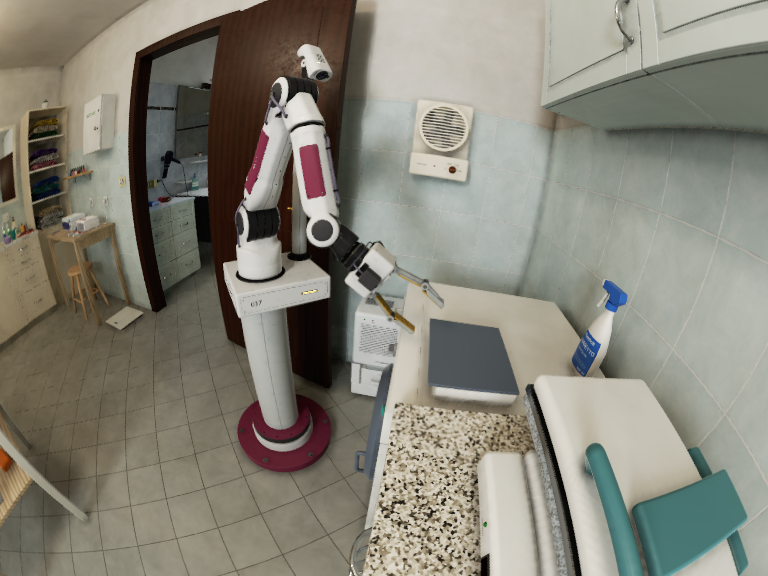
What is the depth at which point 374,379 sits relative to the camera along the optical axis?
151.1 cm

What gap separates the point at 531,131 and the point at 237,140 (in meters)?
1.445

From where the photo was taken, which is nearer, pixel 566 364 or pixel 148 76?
pixel 566 364

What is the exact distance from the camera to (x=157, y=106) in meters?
1.831

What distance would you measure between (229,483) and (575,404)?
4.428ft

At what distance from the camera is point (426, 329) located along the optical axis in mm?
751

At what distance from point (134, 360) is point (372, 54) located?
93.86 inches

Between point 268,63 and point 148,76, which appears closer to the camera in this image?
point 268,63

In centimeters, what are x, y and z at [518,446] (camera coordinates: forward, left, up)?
(39.4, -22.2, -26.2)

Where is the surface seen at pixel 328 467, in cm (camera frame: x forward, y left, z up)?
(114.4, 25.6, -82.7)

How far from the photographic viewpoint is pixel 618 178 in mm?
641

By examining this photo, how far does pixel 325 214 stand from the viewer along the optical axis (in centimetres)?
54.7

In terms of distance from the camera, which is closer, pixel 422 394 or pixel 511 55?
pixel 422 394

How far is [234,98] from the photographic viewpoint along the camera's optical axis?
1113mm

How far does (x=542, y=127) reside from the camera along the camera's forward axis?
43.46 inches

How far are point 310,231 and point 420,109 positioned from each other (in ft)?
3.138

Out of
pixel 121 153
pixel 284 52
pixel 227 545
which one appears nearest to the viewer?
pixel 227 545

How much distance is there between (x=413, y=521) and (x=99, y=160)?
10.249ft

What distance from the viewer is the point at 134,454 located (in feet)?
2.941

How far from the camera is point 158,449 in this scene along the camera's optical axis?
3.220 ft

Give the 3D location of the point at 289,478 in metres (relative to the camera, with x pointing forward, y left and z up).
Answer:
(1.055, 0.423, -0.852)

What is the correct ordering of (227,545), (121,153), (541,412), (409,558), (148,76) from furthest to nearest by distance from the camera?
(121,153) → (148,76) → (227,545) → (541,412) → (409,558)

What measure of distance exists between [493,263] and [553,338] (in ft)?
2.423
